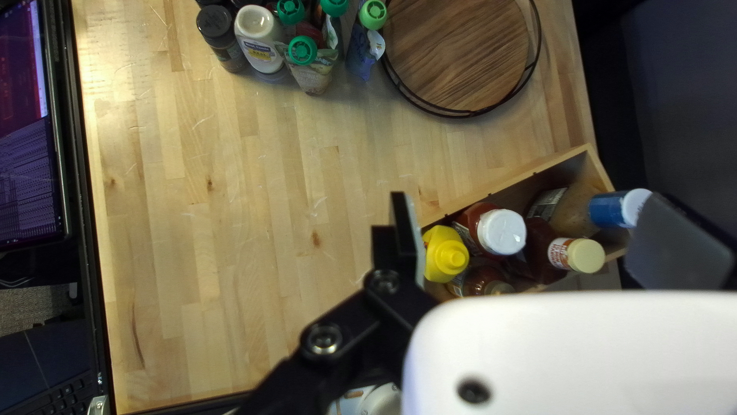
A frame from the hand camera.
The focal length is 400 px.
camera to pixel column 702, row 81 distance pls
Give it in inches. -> 24.9
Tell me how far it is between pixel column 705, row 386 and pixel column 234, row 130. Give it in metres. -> 0.597
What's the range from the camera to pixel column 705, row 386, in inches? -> 2.6
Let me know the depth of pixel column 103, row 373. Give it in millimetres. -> 558
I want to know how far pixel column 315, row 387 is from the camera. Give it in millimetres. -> 93
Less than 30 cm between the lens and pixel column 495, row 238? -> No.
